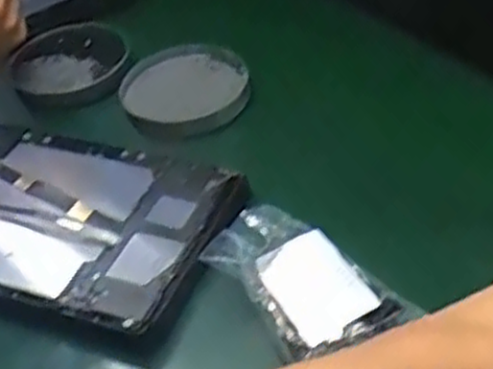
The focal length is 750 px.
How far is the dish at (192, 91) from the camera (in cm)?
69.2
